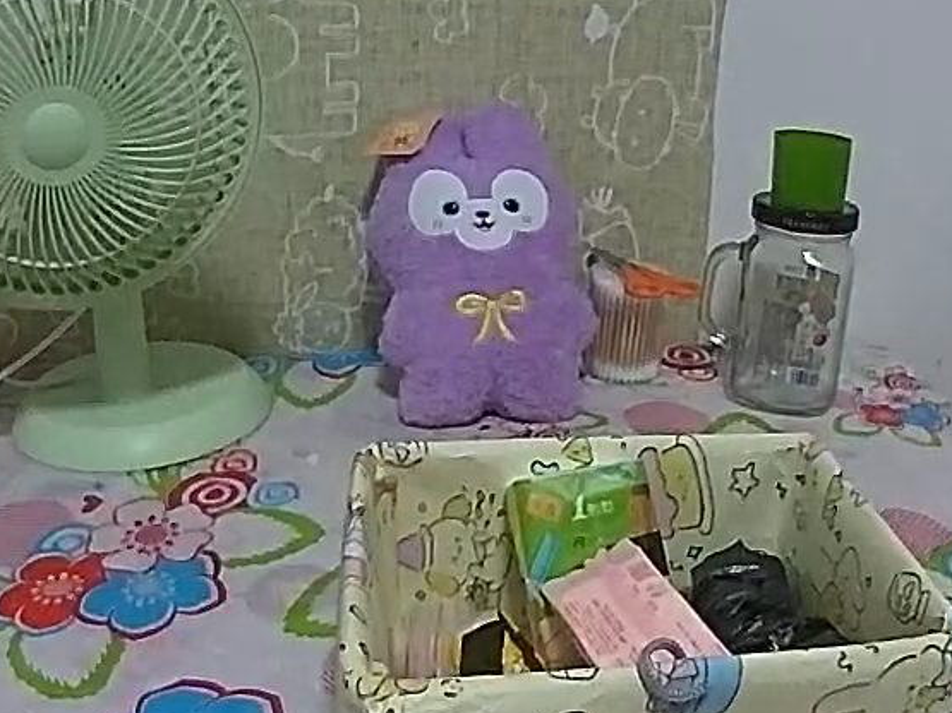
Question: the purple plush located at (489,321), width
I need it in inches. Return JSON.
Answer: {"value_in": 4.9}

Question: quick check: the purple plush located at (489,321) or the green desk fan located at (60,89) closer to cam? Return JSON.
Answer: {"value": "green desk fan"}

